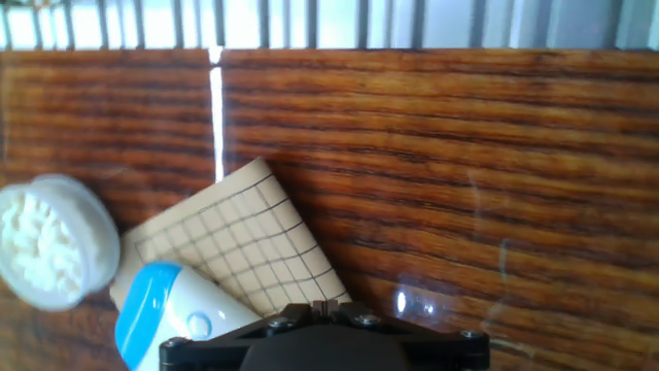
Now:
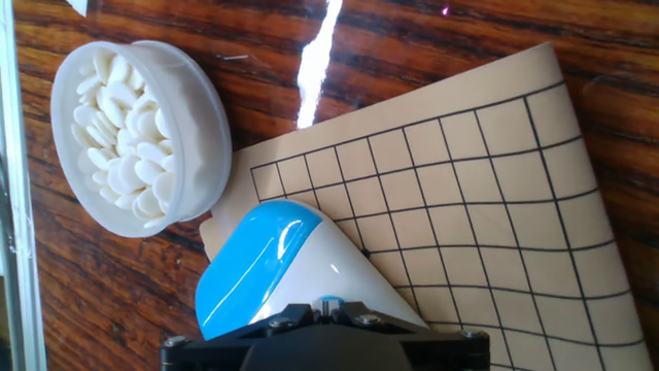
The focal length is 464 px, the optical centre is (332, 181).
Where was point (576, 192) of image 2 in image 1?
[293, 225]
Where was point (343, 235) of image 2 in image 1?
[198, 275]
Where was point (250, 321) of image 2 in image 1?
[152, 343]
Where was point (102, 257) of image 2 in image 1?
[41, 333]
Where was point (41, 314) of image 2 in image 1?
out of view
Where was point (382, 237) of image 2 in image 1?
[222, 270]
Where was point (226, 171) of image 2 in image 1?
[117, 251]
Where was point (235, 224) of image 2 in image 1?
[133, 283]
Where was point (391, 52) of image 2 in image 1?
[199, 163]
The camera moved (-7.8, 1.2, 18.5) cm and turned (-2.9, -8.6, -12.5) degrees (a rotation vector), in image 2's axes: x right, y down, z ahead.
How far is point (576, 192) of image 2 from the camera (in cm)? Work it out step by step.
Same point in image 1: (293, 225)
Lens distortion: small
Without the rotation = (293, 225) rotated by (2.9, 8.6, 12.5) degrees = (356, 200)
Disparity in x = 356 - 576 = -220 px
Pixels from centre = 356 - 332 = 24 px
Depth = (focal length * move right - pixels from centre * move ahead) / disparity = (464 * (-7.8) - 24 * 18.5) / (-220) = (-3619.2 - 444) / (-220) = -4063.2 / (-220) = 18.5 cm
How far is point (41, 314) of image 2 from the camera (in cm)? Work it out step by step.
Same point in image 1: out of view, so can't triangulate
Depth by eye ~ 53.3 cm
